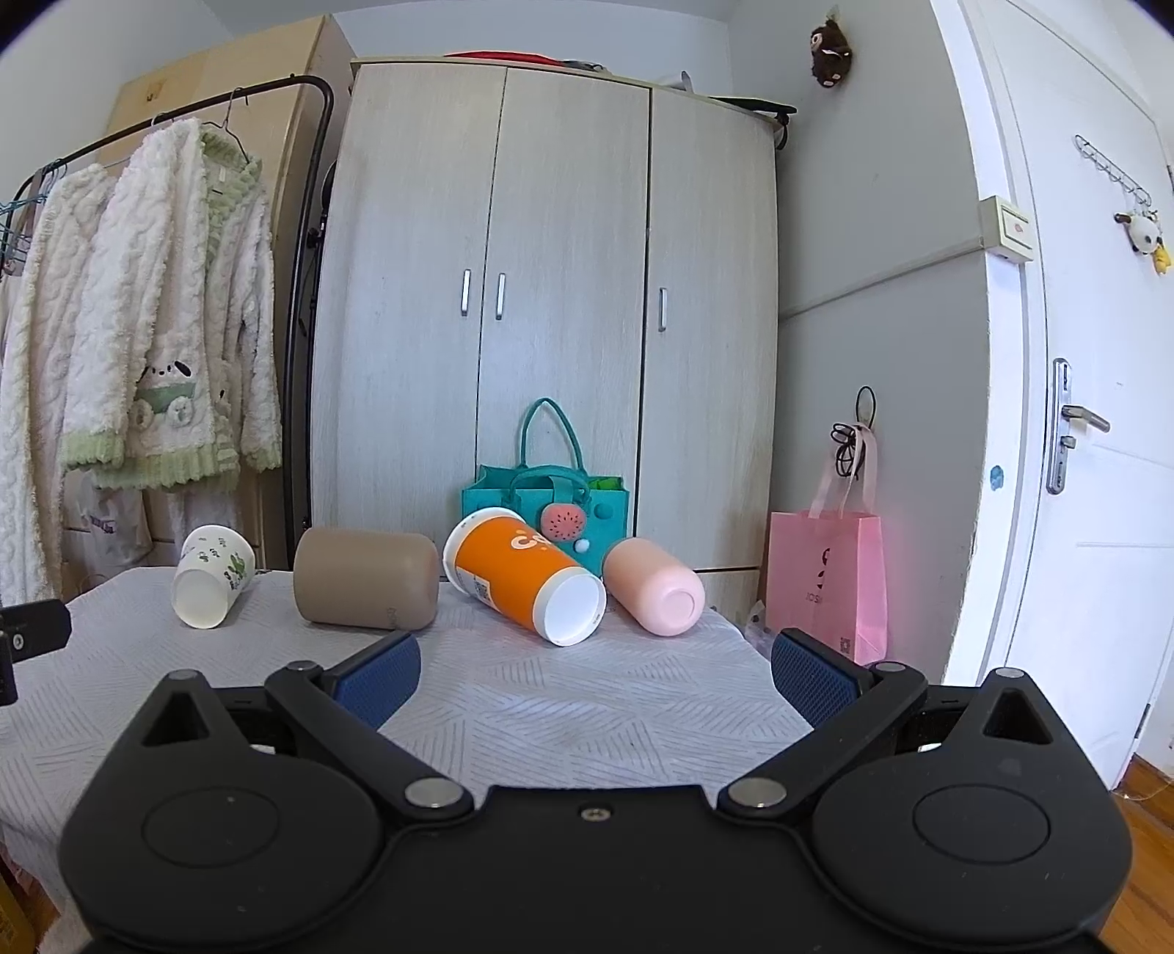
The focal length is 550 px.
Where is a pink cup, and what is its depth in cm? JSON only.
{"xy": [646, 577], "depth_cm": 42.8}
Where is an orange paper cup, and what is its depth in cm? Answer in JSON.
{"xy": [499, 561], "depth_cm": 42.5}
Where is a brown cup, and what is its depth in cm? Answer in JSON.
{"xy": [352, 577], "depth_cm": 37.0}
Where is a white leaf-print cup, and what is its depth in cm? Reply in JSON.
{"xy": [218, 561], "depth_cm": 35.8}
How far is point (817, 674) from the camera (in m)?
0.105
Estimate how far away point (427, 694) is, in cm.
30.6
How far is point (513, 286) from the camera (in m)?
1.065
